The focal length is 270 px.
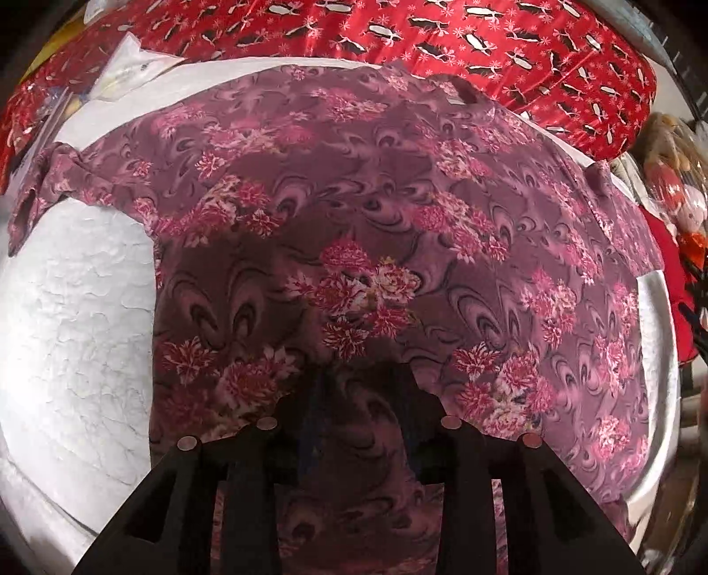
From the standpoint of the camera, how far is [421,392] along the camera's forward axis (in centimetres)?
9.6

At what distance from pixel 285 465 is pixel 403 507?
0.071m

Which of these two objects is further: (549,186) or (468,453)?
(549,186)

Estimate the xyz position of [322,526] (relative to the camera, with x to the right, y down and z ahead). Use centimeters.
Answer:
(-1.4, 10.0, 8.8)

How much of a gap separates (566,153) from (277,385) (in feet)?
1.418

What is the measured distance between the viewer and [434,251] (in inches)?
5.59

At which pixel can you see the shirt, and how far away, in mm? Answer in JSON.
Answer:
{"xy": [398, 248], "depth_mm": 140}

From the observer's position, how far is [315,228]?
0.137 metres

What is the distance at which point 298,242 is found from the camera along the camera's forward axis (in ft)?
0.436

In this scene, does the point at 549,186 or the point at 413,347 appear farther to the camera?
the point at 549,186

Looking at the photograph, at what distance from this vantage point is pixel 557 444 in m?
0.124

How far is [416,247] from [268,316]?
0.082m

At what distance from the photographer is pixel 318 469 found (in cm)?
10.0

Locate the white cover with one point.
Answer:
(75, 319)

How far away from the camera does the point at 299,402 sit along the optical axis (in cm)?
8.9

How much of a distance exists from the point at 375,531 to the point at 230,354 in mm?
106

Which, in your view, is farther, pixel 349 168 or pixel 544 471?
pixel 349 168

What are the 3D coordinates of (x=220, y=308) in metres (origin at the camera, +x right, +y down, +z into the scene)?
(-0.062, 0.005, 0.114)

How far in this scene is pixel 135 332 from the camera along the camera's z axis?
112 mm
